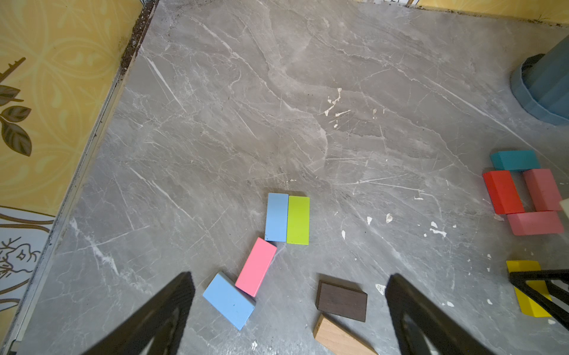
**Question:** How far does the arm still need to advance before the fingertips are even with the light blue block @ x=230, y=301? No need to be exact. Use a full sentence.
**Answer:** To be level with the light blue block @ x=230, y=301, the gripper must still advance 9 centimetres.

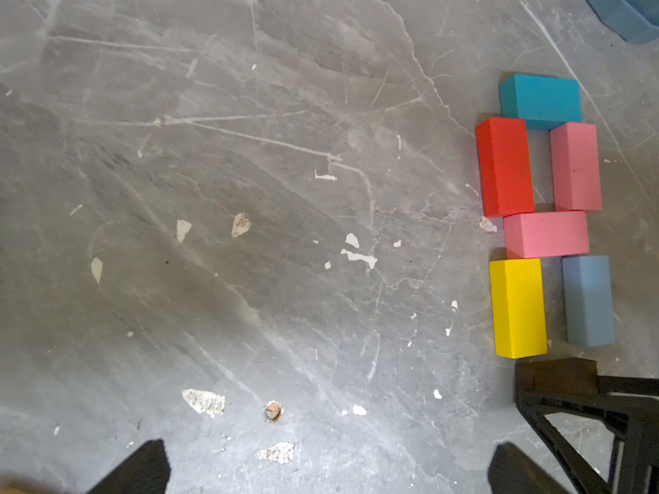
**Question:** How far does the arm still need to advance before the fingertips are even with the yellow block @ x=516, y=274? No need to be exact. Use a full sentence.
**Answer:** To be level with the yellow block @ x=516, y=274, the gripper must still advance 13 centimetres.

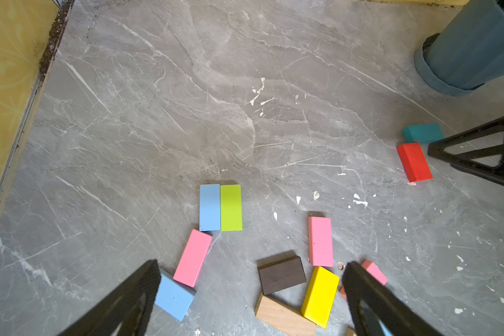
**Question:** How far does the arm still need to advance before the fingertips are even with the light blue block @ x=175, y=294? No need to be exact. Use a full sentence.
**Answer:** To be level with the light blue block @ x=175, y=294, the gripper must still advance 8 centimetres.

